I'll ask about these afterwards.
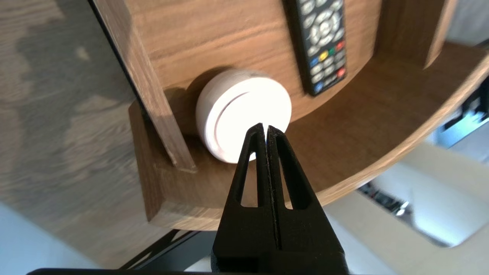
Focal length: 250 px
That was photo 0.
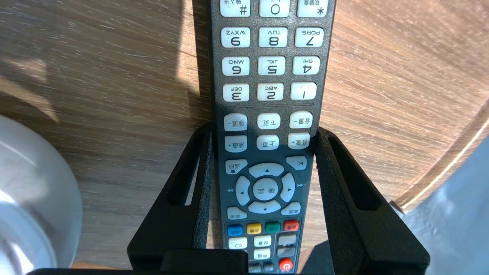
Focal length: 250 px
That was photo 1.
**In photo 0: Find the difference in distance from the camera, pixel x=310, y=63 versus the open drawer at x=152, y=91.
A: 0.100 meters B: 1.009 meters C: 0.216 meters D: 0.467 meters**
A

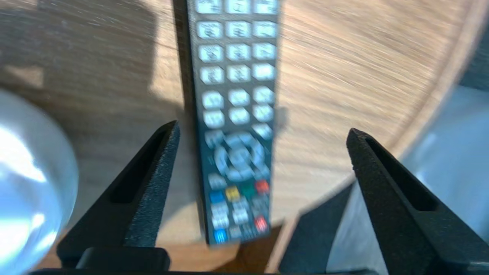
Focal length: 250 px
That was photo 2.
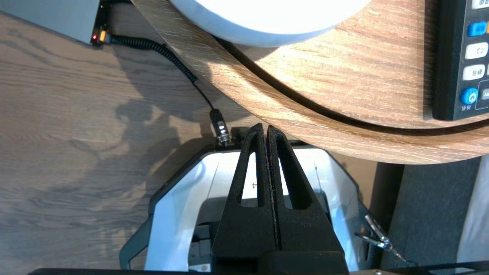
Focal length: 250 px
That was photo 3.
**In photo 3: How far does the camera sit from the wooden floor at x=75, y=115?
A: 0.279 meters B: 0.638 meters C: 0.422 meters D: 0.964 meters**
B

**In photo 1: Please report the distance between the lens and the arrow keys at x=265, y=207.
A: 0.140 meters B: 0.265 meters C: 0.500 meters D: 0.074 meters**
A

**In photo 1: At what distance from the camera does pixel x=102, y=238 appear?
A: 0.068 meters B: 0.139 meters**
B

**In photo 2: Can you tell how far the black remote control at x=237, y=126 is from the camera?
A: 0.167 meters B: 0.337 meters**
A

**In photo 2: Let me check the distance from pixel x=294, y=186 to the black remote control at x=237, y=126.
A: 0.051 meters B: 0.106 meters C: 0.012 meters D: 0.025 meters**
B

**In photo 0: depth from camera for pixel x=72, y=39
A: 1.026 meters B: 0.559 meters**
B

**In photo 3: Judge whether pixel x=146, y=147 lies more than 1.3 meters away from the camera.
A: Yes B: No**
B

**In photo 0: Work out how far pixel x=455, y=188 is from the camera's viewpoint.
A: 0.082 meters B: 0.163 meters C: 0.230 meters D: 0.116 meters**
C

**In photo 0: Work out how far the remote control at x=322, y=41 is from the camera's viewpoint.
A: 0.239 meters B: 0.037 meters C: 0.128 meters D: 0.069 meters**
A

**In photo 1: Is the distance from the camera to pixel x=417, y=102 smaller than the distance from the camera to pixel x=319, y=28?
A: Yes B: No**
B

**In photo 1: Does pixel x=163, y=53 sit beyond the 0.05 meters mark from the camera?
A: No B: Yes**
B

